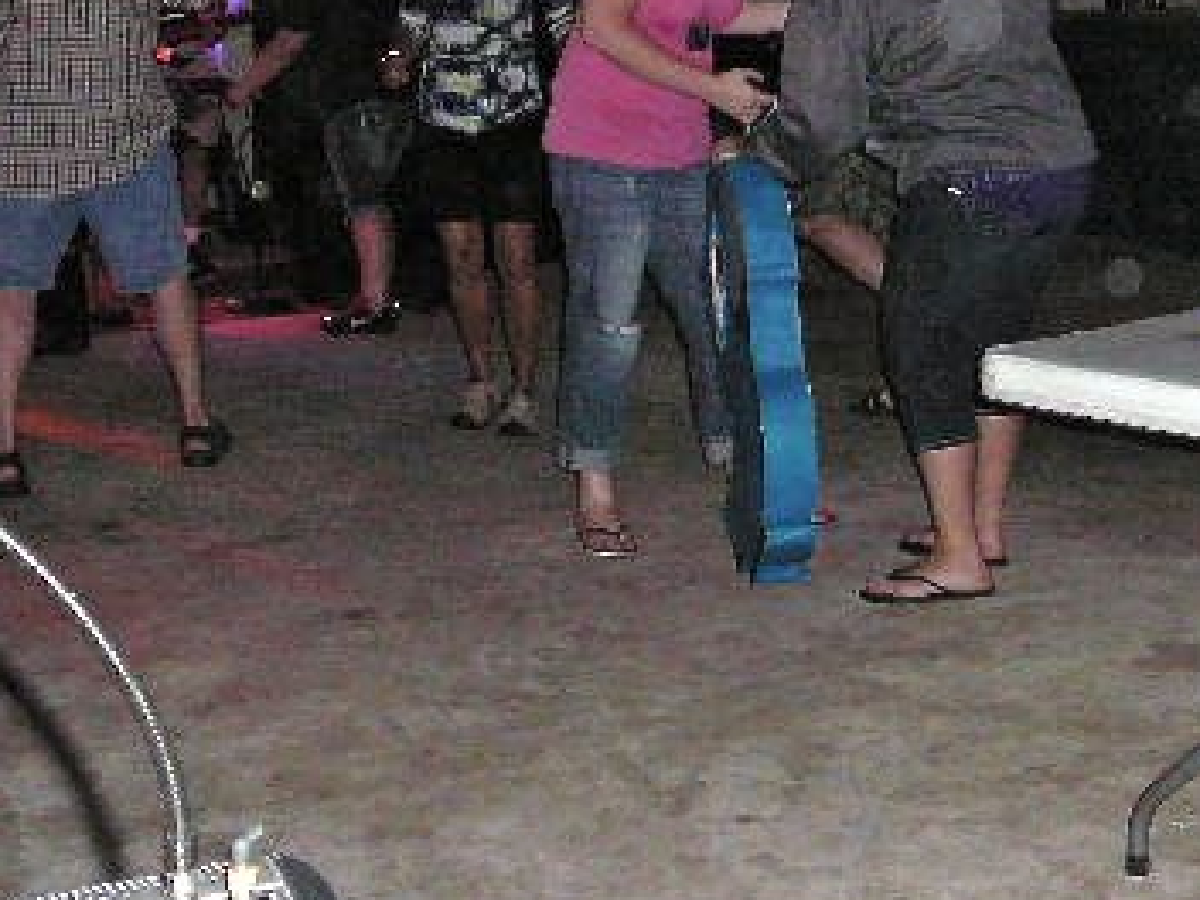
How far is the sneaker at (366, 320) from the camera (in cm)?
741.7
